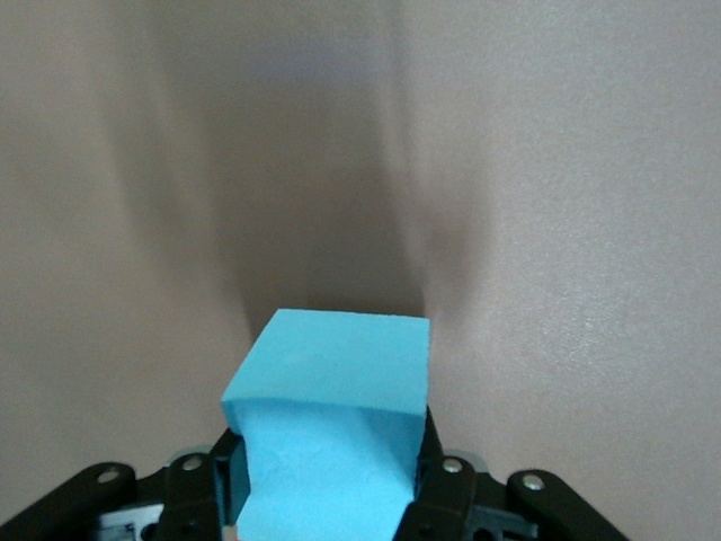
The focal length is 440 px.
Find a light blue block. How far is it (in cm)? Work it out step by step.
Position in the image: (327, 397)
Edge pixels: (229, 424), (423, 428)
Size in pixels = √((423 − 229)² + (428 − 424)²) = 194 px
Real size ≈ 5.4 cm
Depth = focal length × real size ÷ size in pixels = 440 × 5.4 ÷ 194 = 12.2 cm
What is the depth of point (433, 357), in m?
0.180
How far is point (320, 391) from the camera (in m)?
0.120
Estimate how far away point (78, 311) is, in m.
0.211
